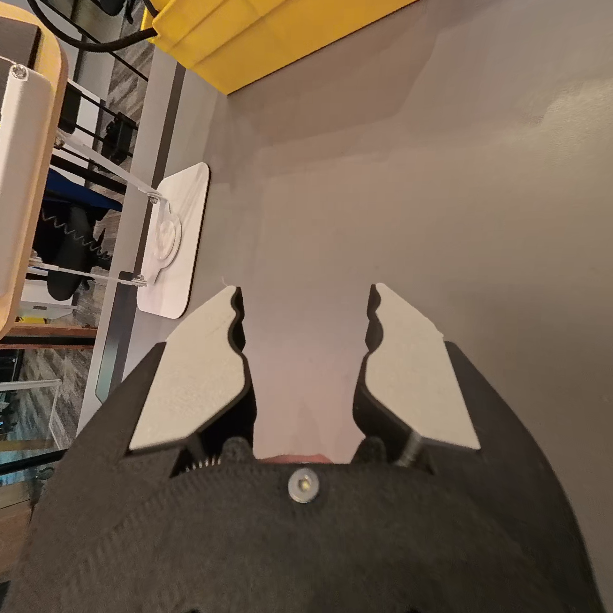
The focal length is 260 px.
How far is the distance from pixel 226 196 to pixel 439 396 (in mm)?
334

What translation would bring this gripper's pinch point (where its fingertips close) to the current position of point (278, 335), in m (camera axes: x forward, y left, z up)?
(0.103, 0.027, -0.038)

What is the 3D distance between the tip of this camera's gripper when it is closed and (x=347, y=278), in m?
0.075

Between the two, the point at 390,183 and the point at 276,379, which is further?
the point at 276,379

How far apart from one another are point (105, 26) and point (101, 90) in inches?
37.70

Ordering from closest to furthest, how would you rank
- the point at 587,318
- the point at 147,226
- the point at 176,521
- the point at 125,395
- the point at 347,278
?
the point at 176,521 → the point at 125,395 → the point at 587,318 → the point at 347,278 → the point at 147,226

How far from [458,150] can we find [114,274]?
2.064ft

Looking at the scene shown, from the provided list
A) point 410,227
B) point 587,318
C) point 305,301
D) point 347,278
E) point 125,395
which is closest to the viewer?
point 125,395

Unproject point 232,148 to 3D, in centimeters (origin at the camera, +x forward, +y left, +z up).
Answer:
(33.3, 9.5, 20.4)

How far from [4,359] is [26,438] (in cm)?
220.5

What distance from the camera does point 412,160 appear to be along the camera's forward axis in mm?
188

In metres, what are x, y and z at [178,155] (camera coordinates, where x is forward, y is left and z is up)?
(0.428, 0.213, 0.251)

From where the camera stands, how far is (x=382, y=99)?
0.687 ft

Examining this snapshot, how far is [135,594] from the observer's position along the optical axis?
3.7cm

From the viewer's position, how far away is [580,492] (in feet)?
0.394

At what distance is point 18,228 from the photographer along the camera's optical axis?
24.4 centimetres

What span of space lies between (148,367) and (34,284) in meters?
4.333

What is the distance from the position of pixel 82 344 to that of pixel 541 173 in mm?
2188

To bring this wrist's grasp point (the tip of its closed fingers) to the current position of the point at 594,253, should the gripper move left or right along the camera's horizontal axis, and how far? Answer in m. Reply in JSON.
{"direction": "right", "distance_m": 0.142}

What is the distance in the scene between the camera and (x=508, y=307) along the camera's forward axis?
0.475 ft

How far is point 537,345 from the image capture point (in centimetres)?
13.5

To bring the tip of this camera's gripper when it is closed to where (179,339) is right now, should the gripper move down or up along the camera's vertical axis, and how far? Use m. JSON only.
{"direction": "down", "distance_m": 0.022}

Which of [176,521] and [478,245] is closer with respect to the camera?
[176,521]

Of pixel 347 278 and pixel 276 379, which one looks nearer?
pixel 347 278

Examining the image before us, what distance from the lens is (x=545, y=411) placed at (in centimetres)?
13.1

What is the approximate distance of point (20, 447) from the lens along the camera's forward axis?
2941 mm

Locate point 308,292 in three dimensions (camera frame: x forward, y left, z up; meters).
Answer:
(0.231, -0.002, 0.012)
